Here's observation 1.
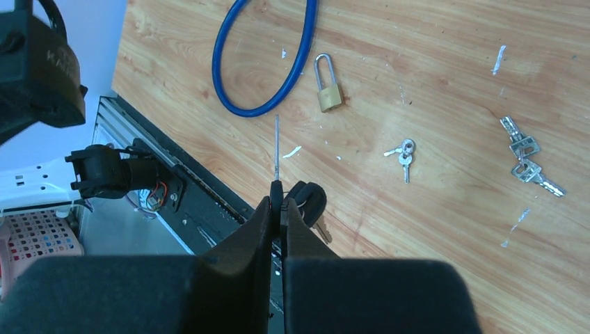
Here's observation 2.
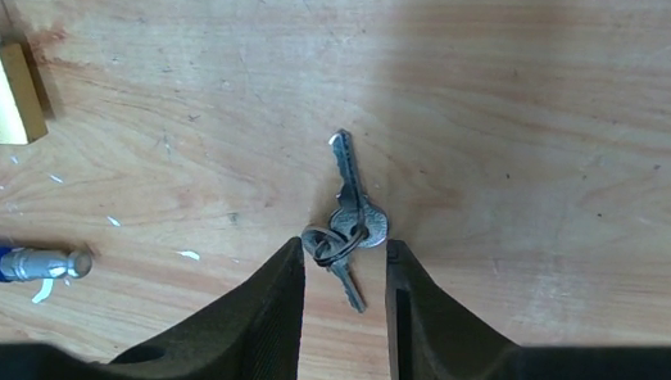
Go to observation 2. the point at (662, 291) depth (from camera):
0.13 m
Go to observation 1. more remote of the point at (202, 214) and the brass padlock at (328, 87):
The point at (202, 214)
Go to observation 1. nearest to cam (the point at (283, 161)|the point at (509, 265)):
The point at (509, 265)
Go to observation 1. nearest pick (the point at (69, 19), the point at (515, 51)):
The point at (515, 51)
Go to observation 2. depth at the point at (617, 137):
0.11 m
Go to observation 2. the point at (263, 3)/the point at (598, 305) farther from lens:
The point at (598, 305)
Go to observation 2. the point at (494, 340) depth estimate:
0.08 m
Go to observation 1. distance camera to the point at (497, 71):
0.27 m
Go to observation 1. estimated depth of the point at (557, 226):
0.25 m
